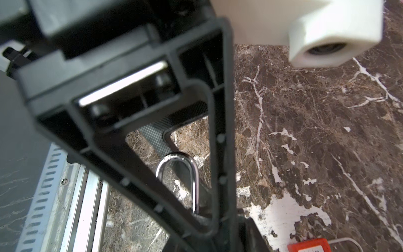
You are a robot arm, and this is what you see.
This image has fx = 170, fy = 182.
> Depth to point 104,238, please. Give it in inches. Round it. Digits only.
10
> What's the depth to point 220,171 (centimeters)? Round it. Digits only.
6
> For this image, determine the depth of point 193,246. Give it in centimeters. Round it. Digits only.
7
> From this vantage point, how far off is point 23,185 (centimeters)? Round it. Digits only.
32
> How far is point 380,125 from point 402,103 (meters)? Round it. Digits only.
0.07
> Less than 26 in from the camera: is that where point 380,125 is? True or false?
true
